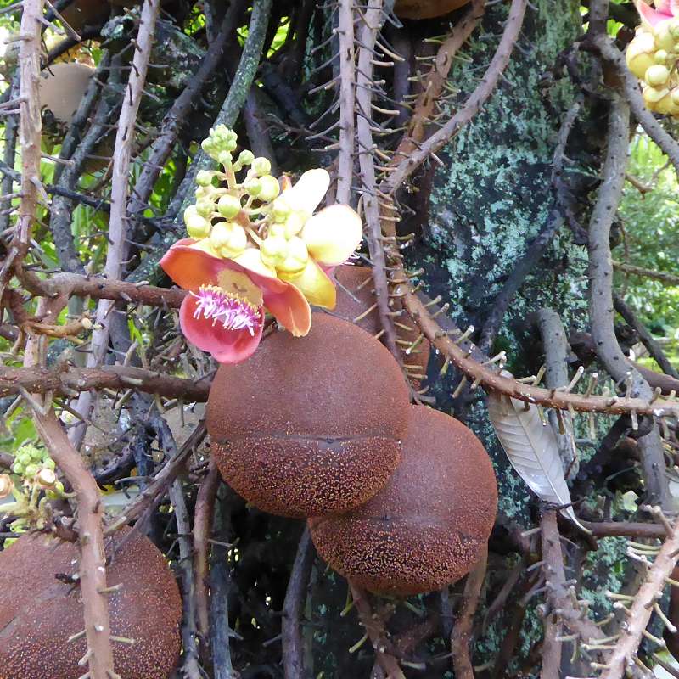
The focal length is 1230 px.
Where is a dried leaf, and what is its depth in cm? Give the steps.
Pixel: (530, 449)
Edge pixels: (493, 391), (586, 530)
Size in the image = √((586 − 493)² + (530 − 391)²) = 167 px
Physical size ≈ 15.1 cm
Distance = focal length × physical size ÷ size in the image = 1230 × 15.1 ÷ 167 = 111.2 cm
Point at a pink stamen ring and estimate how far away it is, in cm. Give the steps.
Pixel: (226, 309)
Edge pixels: (190, 293), (260, 323)
Size in the image = √((260 − 190)² + (323 − 293)²) = 76 px
Physical size ≈ 5.7 cm
Distance = focal length × physical size ÷ size in the image = 1230 × 5.7 ÷ 76 = 92.2 cm
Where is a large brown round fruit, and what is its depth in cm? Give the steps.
Pixel: (309, 420)
Edge pixels: (224, 478), (395, 362)
Size in the image = √((395 − 224)² + (478 − 362)²) = 207 px
Physical size ≈ 15.6 cm
Distance = focal length × physical size ÷ size in the image = 1230 × 15.6 ÷ 207 = 92.7 cm
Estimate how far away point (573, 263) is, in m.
1.46
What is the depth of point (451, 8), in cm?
135.5
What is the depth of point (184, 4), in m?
1.58
